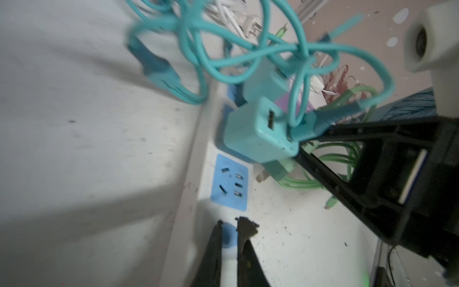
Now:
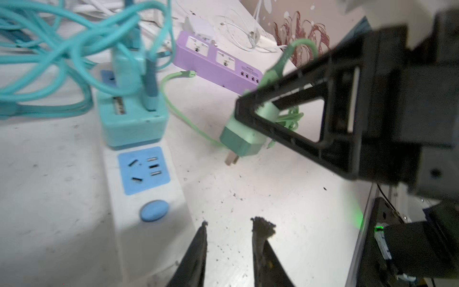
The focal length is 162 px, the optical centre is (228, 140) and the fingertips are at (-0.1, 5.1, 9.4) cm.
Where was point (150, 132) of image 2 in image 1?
[266, 155]
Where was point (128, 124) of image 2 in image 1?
[271, 141]
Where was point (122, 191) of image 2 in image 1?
[209, 193]
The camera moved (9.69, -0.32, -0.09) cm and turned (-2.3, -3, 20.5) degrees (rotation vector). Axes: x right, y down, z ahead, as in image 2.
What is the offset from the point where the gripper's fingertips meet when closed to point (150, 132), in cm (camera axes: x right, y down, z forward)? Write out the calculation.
In image 1: (266, 155)
Lens distortion: small
With the camera's turn undone = (266, 155) rotated by (2.3, 3, -20.5) degrees = (277, 133)
Shift in x = 277 − 150 = 127 px
Pixels from centre = 277 − 228 = 49 px
Depth = (focal length × move right − pixels from centre × move ahead) / shift = (162 × 9.69 − 49 × (-0.09)) / 127 = (1569.78 − (-4.41)) / 127 = 1574.19 / 127 = 12.4 cm
Right of the camera = (x − centre x) × depth / focal length = (150 − 228) × 12.4 / 162 = -6.0 cm
Down from the camera = (y − centre y) × depth / focal length = (132 − 140) × 12.4 / 162 = -0.6 cm
From the fingertips = (right, down, depth) − fingertips = (-6.0, -0.6, 12.4) − (-0.1, 5.1, 9.4) = (-5.9, -5.7, 3.0) cm
Would closing now pinch that exact spot? no
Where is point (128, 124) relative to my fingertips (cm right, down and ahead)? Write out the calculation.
In image 1: (271, 141)
Lens distortion: small
With the camera's turn undone = (271, 141) rotated by (2.3, 3, -20.5) degrees = (277, 118)
Shift in x = 277 − 128 = 149 px
Pixels from centre = 277 − 228 = 49 px
Depth = (focal length × move right − pixels from centre × move ahead) / shift = (162 × 9.69 − 49 × (-0.09)) / 149 = (1569.78 − (-4.41)) / 149 = 1574.19 / 149 = 10.6 cm
Right of the camera = (x − centre x) × depth / focal length = (128 − 228) × 10.6 / 162 = -6.5 cm
Down from the camera = (y − centre y) × depth / focal length = (124 − 140) × 10.6 / 162 = -1.0 cm
From the fingertips = (right, down, depth) − fingertips = (-6.5, -1.0, 10.6) − (-0.1, 5.1, 9.4) = (-6.4, -6.1, 1.2) cm
Would closing now pinch that exact spot? no
